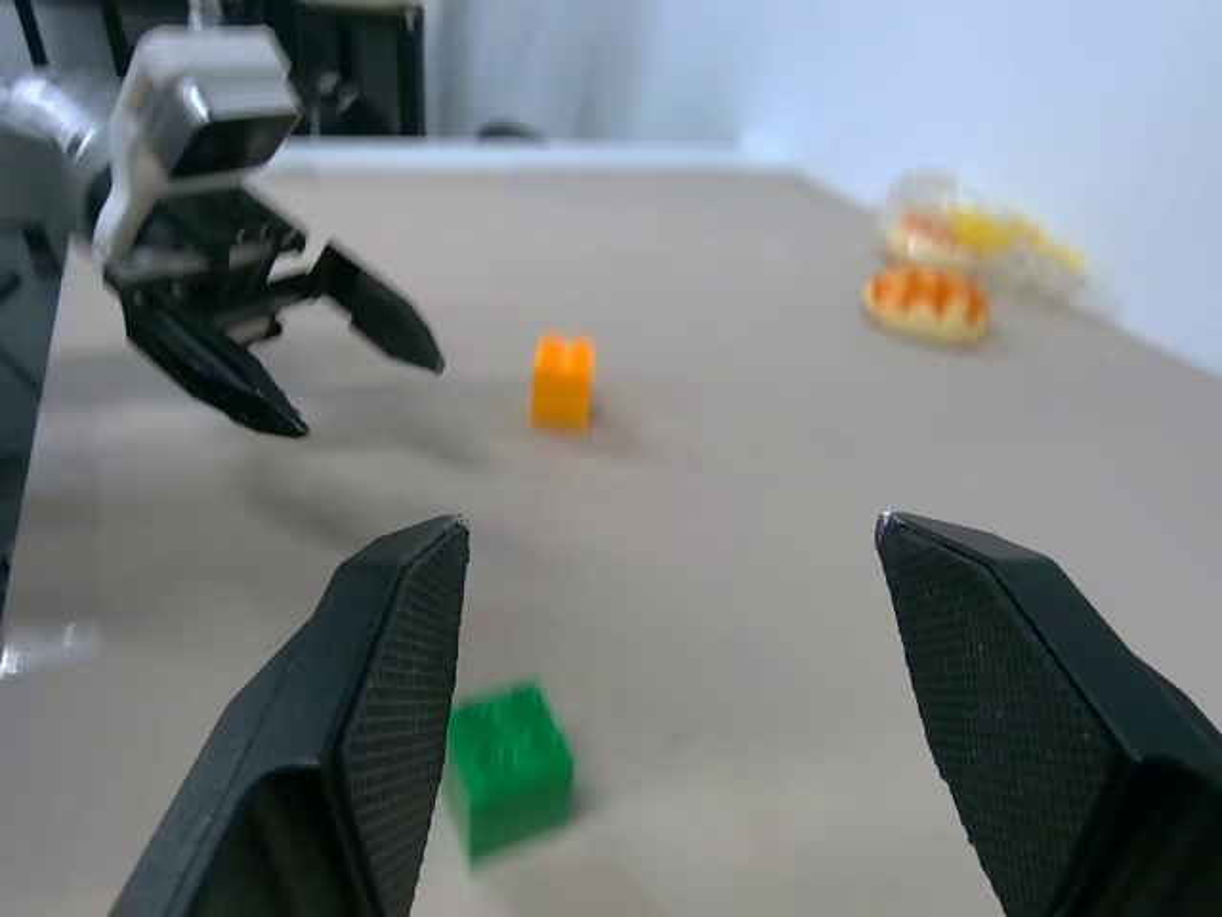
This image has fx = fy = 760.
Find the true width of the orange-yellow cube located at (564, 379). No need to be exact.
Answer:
Around 32mm.
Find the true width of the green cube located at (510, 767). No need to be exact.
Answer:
Around 36mm.
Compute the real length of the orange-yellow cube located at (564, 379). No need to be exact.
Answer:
Around 49mm.
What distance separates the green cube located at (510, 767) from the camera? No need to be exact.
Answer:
Around 204mm.
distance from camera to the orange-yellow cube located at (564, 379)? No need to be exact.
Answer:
Around 386mm.
